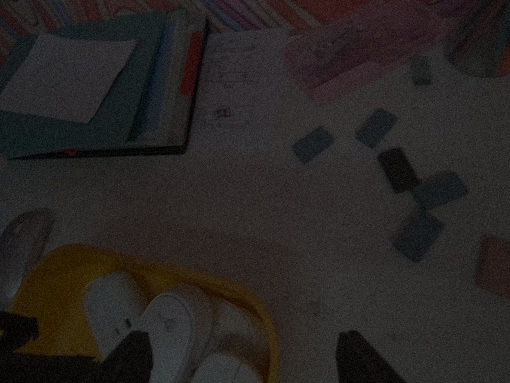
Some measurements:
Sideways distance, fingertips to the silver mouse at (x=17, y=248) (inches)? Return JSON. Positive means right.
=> {"right_in": -11.1}
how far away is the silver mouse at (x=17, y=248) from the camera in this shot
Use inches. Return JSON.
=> {"answer_in": 12.5}
